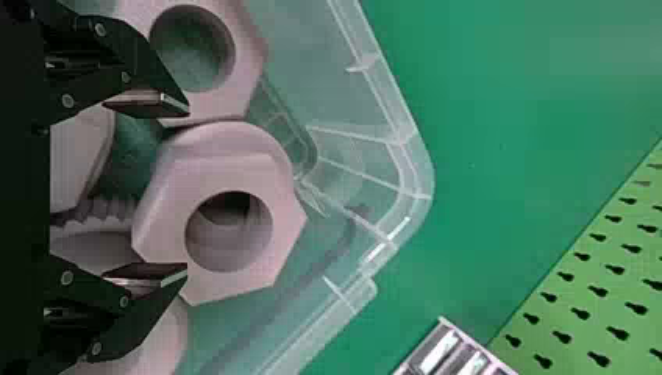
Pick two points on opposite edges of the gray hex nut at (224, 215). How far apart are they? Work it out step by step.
Actual size ≈ 8.9 cm
Endpoints: (152, 180), (291, 249)
Size in the image = √((291 − 152)² + (249 − 180)²) = 155 px
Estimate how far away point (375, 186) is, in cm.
23.9
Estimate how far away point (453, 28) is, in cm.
36.4
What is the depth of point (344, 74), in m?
0.18
